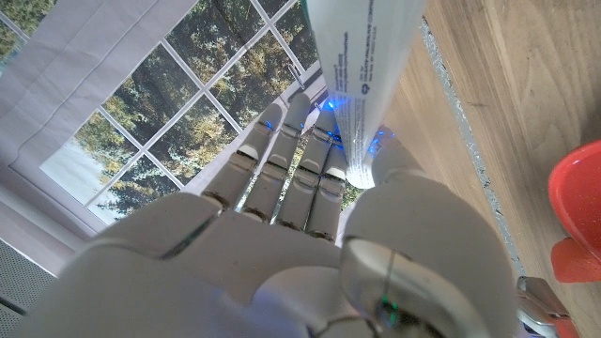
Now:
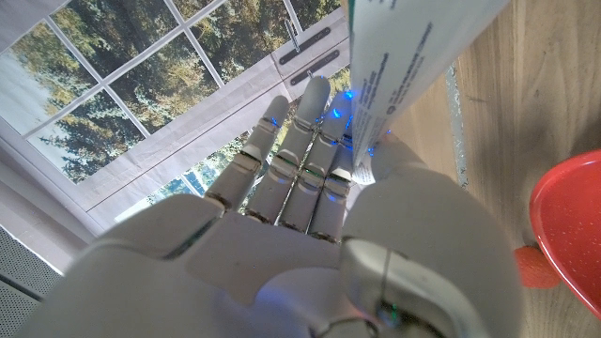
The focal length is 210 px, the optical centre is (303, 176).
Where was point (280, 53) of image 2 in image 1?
[287, 94]
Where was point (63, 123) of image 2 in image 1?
[114, 189]
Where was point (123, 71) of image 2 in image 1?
[158, 136]
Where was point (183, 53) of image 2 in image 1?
[205, 111]
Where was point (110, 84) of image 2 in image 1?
[148, 149]
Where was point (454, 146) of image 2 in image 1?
[467, 149]
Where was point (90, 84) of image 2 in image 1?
[133, 153]
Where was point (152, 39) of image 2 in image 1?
[179, 106]
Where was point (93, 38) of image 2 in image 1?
[134, 114]
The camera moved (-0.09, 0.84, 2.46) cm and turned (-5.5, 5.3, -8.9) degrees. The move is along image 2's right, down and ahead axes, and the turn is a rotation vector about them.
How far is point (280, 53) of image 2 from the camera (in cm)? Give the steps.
Match in image 1: (287, 94)
Lens distortion: small, but non-square pixels can throw off triangulation
Estimated depth ~ 45.4 cm
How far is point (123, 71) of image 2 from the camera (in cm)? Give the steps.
Match in image 1: (158, 136)
Lens distortion: small, but non-square pixels can throw off triangulation
Estimated depth ~ 42.2 cm
